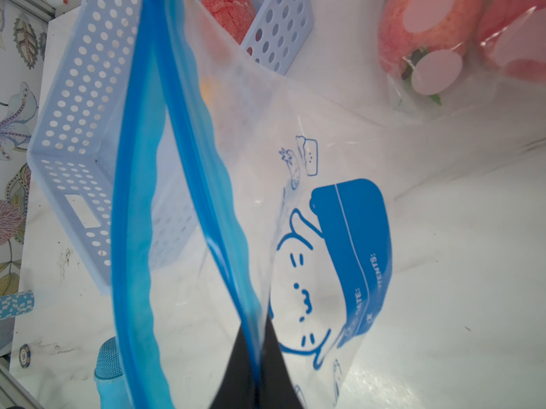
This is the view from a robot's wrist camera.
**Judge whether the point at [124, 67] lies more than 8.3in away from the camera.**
Yep

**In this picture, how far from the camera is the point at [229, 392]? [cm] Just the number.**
6.0

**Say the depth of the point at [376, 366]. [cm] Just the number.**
20.4

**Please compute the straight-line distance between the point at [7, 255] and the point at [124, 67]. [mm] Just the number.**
506

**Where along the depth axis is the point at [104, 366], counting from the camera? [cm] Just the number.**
26.9

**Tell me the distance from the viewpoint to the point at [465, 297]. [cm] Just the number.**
18.4

